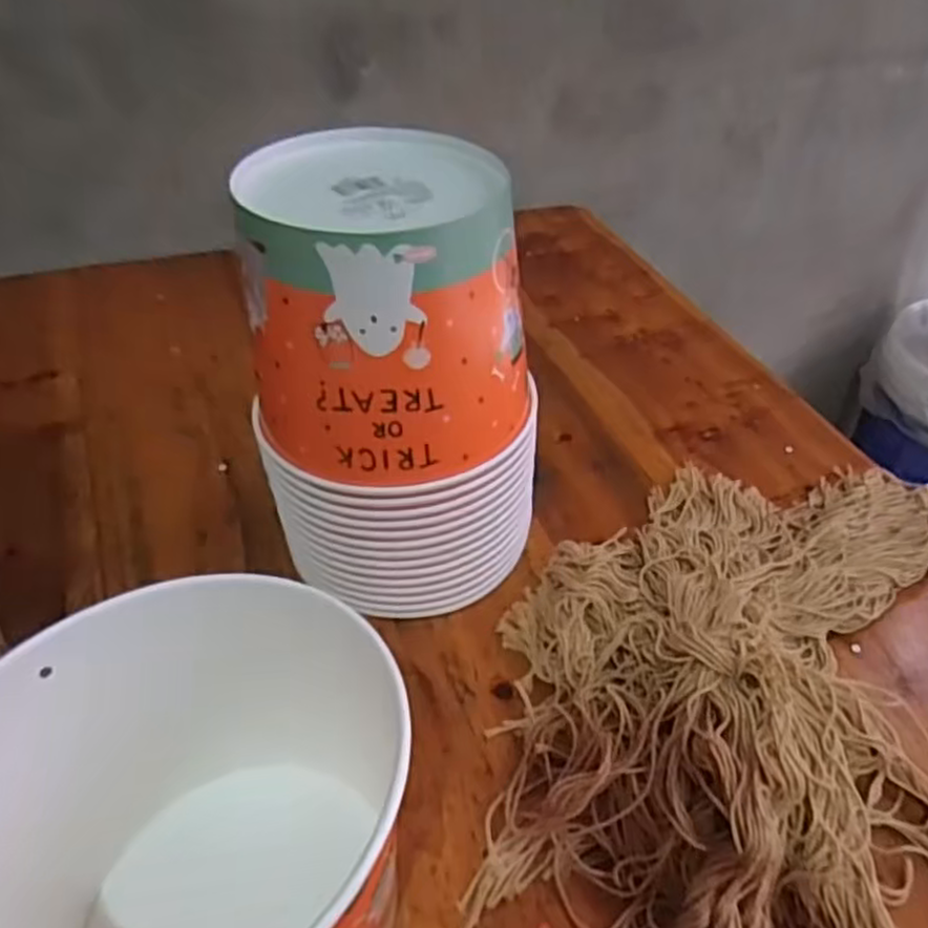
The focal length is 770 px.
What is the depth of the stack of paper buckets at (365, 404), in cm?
43.3
